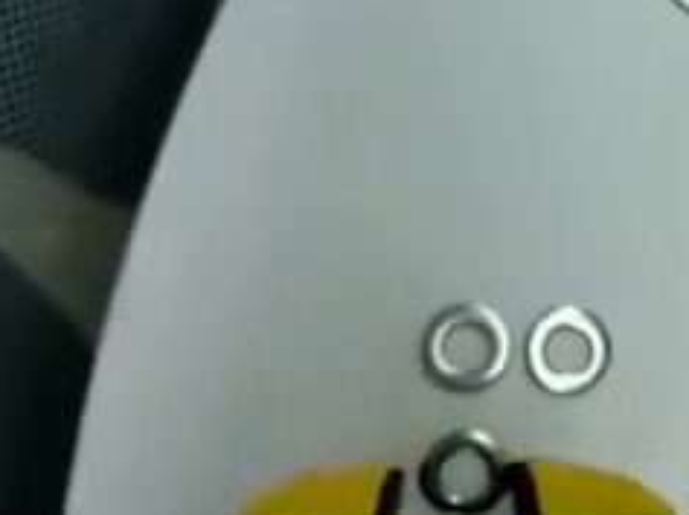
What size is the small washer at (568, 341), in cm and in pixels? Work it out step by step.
Actual span: about 2.0 cm
Endpoints: (568, 306), (568, 394)
Apparent span = 394 - 306 = 88 px
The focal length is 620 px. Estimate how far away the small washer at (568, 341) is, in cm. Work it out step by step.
Depth = focal length * actual span / apparent span = 620 * 2.0 / 88 = 14.1 cm
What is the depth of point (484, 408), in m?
0.128
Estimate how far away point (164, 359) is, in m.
0.134
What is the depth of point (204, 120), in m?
0.156
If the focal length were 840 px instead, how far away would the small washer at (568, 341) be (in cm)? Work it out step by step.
Depth = focal length * actual span / apparent span = 840 * 2.0 / 88 = 19.1 cm
